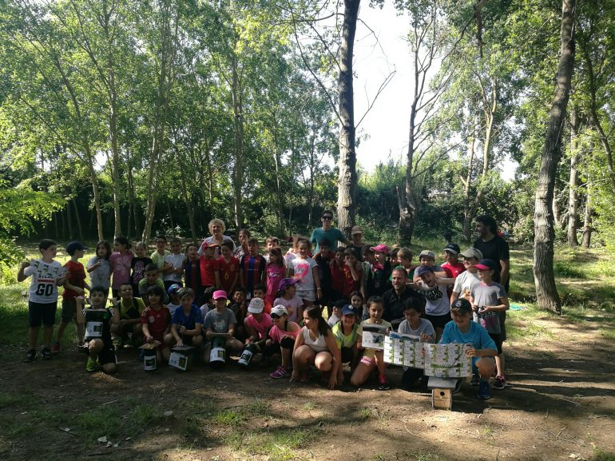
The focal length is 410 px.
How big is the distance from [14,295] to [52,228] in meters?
19.2

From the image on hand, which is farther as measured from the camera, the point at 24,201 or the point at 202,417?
the point at 24,201

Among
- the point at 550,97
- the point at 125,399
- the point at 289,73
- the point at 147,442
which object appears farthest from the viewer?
the point at 289,73

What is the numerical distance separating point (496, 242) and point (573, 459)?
246 cm

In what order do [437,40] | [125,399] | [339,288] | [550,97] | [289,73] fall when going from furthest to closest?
[289,73], [437,40], [550,97], [339,288], [125,399]

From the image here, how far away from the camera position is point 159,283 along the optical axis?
561 centimetres

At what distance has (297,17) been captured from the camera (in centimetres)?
748

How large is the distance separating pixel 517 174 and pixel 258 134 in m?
17.0

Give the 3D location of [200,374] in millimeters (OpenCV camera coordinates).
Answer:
(-1253, 1676, 4801)

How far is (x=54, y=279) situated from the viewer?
17.1ft

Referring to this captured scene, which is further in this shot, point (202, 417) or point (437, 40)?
point (437, 40)

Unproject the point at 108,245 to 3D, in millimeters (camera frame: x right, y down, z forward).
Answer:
(-2834, 216, 5855)

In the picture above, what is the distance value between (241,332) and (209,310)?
52cm

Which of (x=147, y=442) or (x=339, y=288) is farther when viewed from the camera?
(x=339, y=288)

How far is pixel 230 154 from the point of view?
21984 mm

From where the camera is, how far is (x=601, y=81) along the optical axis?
9945 mm

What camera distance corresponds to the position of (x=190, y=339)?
203 inches

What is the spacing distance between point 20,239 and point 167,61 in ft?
49.4

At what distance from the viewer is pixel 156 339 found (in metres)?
5.09

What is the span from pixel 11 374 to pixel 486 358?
206 inches

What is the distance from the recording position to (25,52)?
12336mm

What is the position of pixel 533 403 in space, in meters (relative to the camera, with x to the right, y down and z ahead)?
(2.18, 1.66, 3.97)

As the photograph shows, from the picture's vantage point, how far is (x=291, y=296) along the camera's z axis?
17.4 ft
